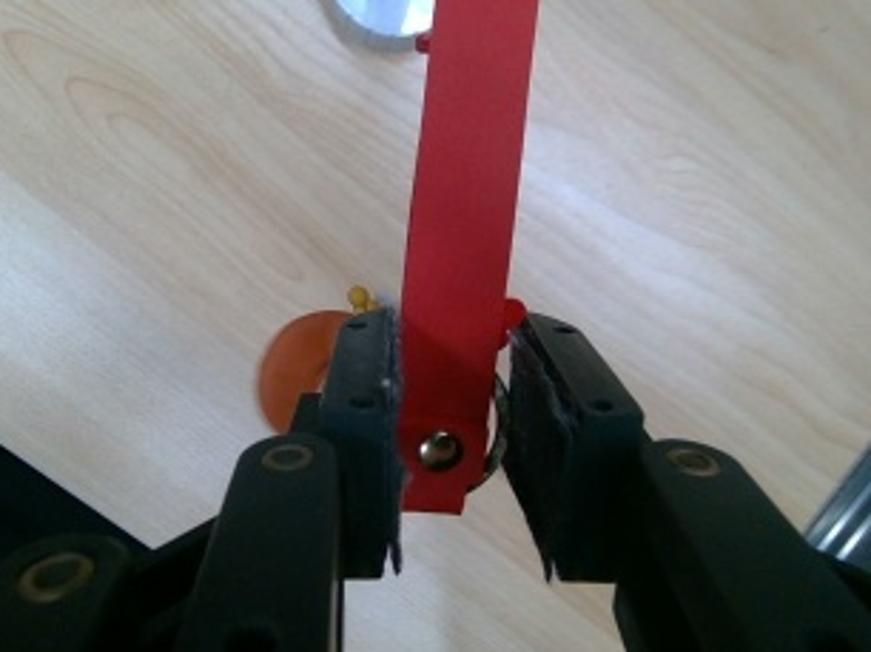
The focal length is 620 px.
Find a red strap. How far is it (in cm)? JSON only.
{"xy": [482, 38], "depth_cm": 8.3}
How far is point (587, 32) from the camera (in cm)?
28.1
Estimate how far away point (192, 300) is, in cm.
26.6
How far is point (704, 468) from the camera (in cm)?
7.1
